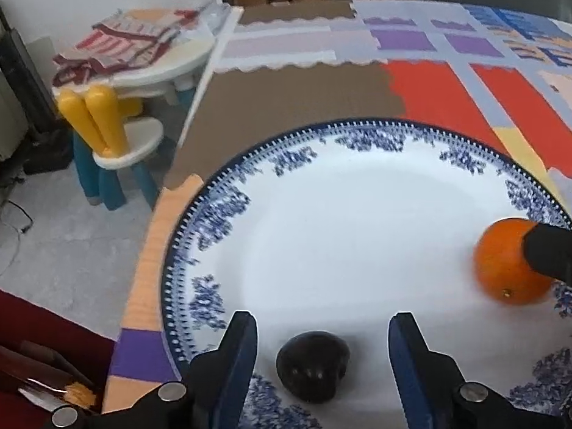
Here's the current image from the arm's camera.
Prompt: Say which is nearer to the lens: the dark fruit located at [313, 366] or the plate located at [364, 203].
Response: dark fruit

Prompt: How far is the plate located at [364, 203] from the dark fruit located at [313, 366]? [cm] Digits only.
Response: 10.6

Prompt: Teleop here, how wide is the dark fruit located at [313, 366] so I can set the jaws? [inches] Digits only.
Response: 1.0

